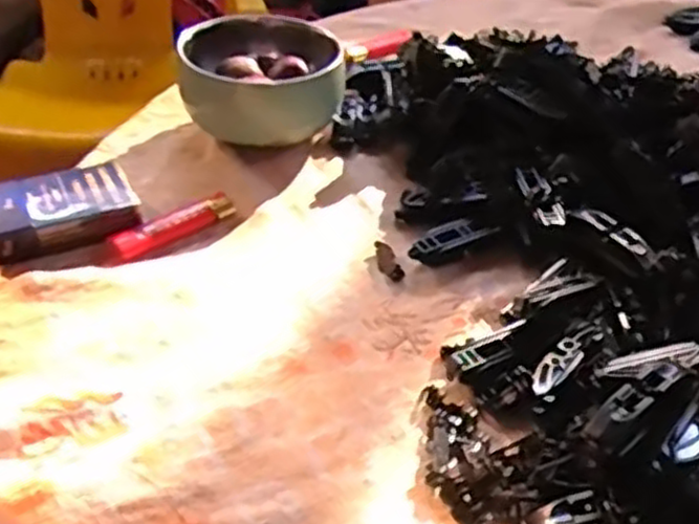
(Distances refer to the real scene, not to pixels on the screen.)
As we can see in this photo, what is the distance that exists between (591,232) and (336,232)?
16.5 centimetres

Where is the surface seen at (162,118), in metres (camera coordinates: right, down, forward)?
(-0.147, -0.114, 0.632)

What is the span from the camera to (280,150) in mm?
588

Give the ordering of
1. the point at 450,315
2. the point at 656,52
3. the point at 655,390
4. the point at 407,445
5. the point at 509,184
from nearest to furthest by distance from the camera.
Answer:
the point at 655,390 → the point at 407,445 → the point at 450,315 → the point at 509,184 → the point at 656,52

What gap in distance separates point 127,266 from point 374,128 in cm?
22.1

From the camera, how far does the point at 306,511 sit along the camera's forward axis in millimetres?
365

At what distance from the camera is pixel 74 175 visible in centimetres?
51.7

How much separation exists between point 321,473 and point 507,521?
0.296 feet

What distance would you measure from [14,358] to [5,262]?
3.27 inches

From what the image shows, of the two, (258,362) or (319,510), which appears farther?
(258,362)

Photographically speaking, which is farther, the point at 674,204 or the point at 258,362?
the point at 674,204

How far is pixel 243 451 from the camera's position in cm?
38.8

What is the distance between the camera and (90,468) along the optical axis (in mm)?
371

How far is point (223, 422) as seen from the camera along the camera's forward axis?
0.399 metres

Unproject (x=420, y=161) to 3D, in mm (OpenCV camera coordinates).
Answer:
(53, -74, 575)

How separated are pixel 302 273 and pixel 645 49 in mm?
511

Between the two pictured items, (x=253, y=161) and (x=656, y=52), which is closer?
(x=253, y=161)

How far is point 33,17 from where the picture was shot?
1913 millimetres

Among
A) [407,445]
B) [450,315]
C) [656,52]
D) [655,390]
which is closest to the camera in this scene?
[655,390]

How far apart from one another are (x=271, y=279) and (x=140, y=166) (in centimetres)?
15.7

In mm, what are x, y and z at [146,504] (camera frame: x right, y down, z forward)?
(-89, 107, 361)

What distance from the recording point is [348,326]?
456 mm

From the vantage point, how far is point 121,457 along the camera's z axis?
37.8 cm
